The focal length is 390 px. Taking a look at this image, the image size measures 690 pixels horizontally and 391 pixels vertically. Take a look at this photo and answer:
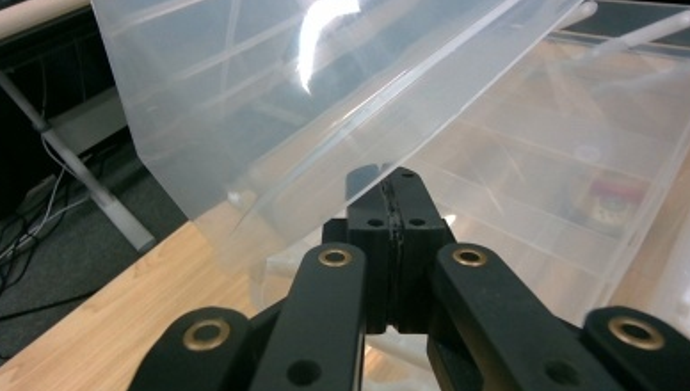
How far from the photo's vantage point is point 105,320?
0.349 m

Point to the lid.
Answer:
(329, 16)

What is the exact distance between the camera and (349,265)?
0.076 metres

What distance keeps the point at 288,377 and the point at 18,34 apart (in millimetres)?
1057

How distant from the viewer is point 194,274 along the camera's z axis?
371 millimetres

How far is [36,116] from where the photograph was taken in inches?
48.16

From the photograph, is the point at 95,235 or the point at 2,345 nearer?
the point at 2,345

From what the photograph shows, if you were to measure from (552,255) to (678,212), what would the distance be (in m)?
0.120

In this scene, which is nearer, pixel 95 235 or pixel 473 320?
pixel 473 320

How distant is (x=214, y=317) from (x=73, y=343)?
1.207ft

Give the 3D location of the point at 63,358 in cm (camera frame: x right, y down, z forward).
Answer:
(-24.3, 14.0, 32.8)

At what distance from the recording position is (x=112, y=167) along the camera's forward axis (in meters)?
1.739

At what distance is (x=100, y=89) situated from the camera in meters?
1.609

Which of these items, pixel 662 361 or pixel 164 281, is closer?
pixel 662 361

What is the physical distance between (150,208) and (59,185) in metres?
0.480

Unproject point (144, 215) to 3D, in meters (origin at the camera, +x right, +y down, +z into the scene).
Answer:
(-0.759, 0.078, 1.461)

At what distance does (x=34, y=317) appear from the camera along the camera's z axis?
3.941ft

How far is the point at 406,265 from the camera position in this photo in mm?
88
